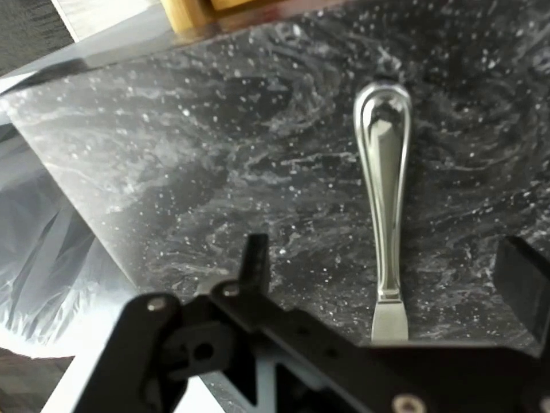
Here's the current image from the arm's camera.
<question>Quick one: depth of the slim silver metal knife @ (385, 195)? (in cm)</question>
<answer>17.5 cm</answer>
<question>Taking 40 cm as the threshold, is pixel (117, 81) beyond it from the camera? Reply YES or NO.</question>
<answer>NO</answer>
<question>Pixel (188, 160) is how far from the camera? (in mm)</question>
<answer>188 mm</answer>
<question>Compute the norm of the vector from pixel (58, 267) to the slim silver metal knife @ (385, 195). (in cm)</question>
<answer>63.4 cm</answer>
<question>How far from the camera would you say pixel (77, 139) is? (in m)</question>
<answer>0.192 m</answer>
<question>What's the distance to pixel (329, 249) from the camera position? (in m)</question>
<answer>0.205 m</answer>
